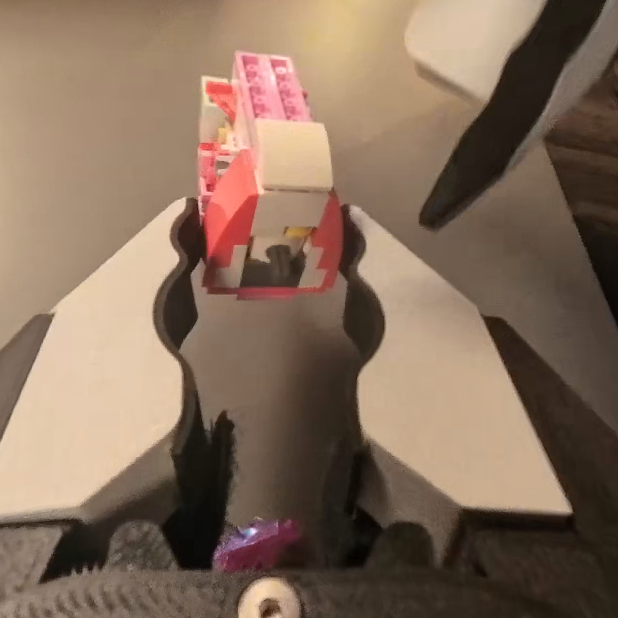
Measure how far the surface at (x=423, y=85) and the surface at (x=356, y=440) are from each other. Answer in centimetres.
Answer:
28.6 cm
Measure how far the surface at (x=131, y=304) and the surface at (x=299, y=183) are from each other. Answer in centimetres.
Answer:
4.3 cm
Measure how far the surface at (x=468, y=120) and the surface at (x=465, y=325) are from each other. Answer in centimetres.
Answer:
25.3 cm
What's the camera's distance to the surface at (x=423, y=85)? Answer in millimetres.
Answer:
310 mm
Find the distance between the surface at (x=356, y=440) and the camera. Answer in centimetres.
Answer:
8.0 cm
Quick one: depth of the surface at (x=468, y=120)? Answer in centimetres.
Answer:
30.8 cm
